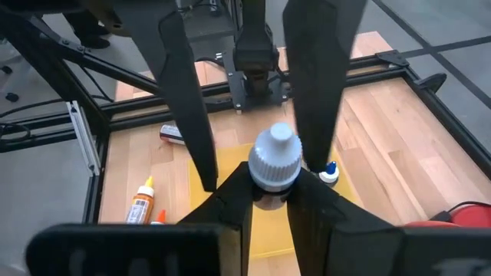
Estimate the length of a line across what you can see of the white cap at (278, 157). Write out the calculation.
Real size: about 1.7 cm
Edge pixels: (248, 157), (300, 157)
Size in pixels = 300 - 248 = 52 px
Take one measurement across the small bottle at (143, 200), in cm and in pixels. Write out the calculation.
Real size: about 3.4 cm
Edge pixels: (134, 198), (153, 204)
Size in pixels = sqrt((153 - 134)^2 + (204 - 198)^2) = 20 px
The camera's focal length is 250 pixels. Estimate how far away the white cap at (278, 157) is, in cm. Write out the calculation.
Depth = focal length * real size / size in pixels = 250 * 1.7 / 52 = 8.2 cm
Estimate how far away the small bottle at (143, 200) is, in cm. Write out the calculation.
Depth = focal length * real size / size in pixels = 250 * 3.4 / 20 = 42.5 cm
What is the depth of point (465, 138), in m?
0.488
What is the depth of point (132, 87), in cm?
65.2
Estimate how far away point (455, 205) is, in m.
0.427
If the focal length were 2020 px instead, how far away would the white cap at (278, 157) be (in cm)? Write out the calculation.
Depth = focal length * real size / size in pixels = 2020 * 1.7 / 52 = 66.0 cm
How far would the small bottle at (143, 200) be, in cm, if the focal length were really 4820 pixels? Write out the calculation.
Depth = focal length * real size / size in pixels = 4820 * 3.4 / 20 = 819.4 cm
